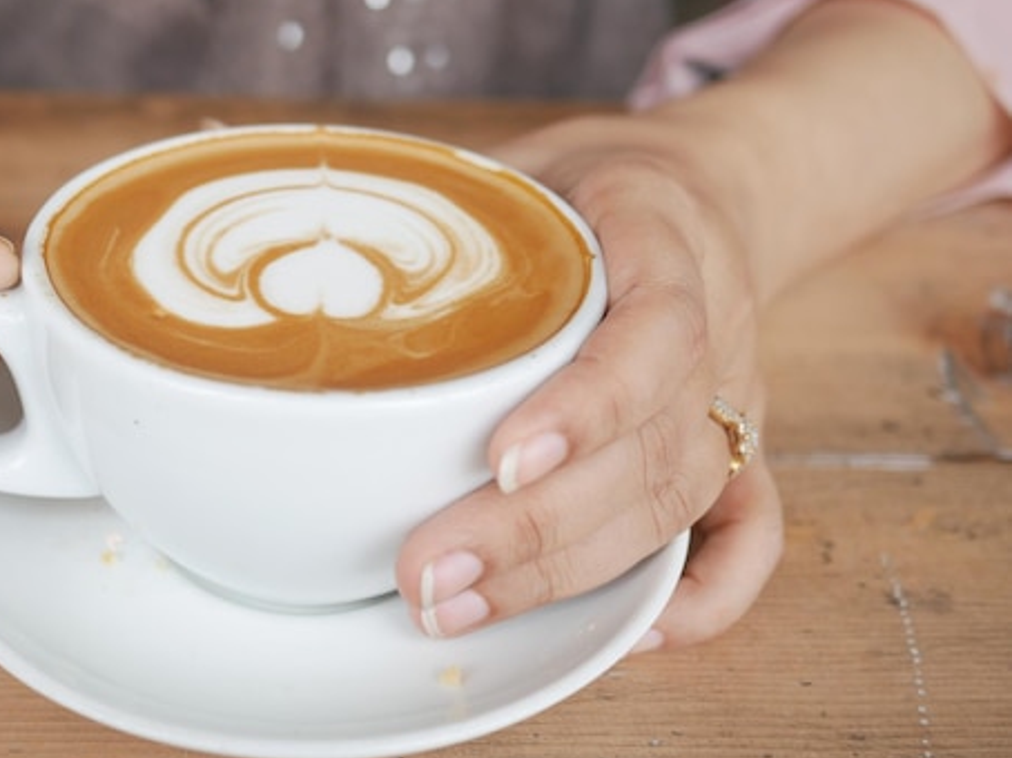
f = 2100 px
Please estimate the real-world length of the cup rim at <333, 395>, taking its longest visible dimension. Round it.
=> Roughly 11 centimetres.
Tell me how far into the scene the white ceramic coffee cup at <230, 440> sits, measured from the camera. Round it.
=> Roughly 38 centimetres.
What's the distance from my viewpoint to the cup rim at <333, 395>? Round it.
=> Roughly 37 centimetres.
